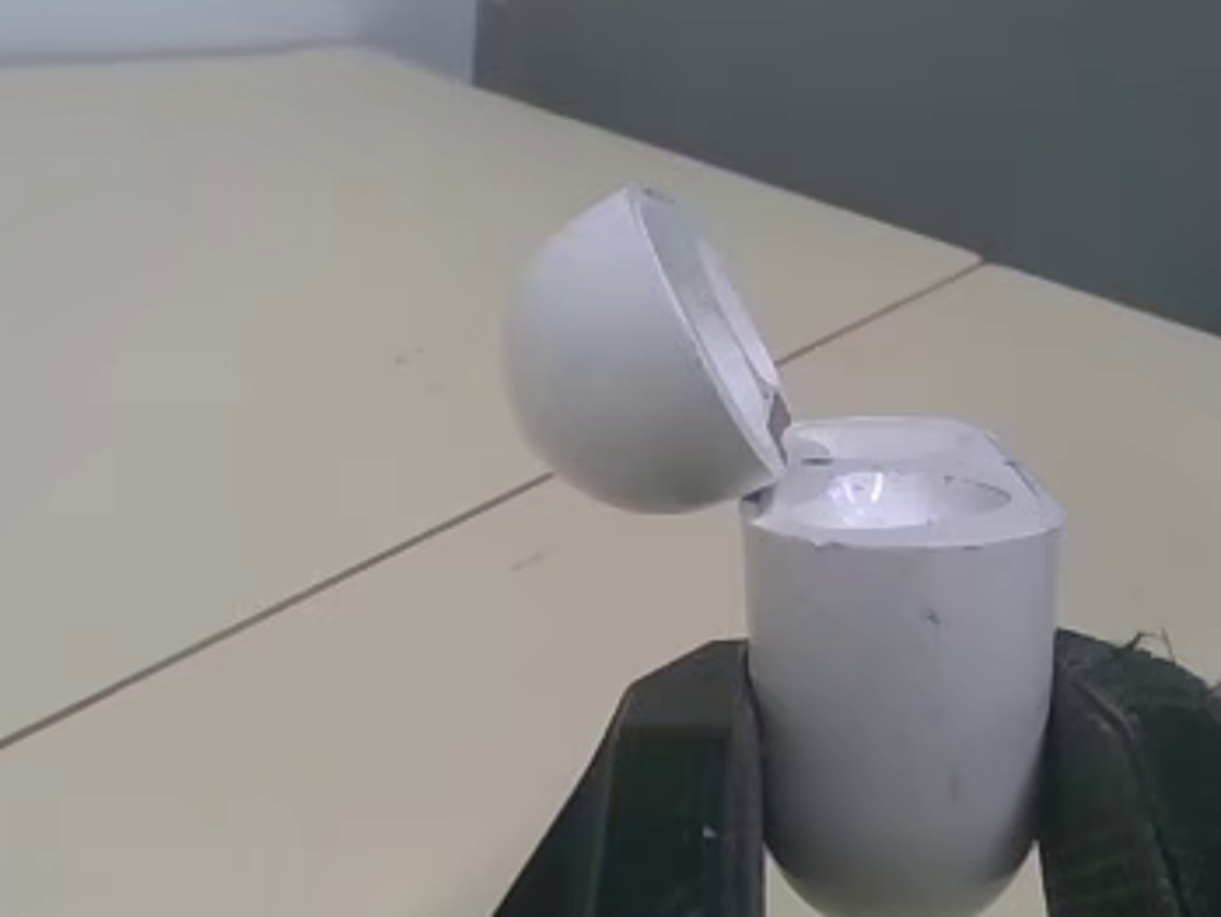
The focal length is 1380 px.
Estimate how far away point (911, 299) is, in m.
0.613
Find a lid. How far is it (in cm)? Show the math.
Position in the image: (641, 379)
Edge pixels: (563, 232), (705, 505)
Size in the image = √((705 − 563)² + (505 − 232)²) = 308 px
True size ≈ 2.0 cm
Distance from the camera = focal length × true size / size in the image = 1380 × 2.0 / 308 = 9.0 cm
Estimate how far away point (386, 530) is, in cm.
32.6
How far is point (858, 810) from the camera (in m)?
0.083
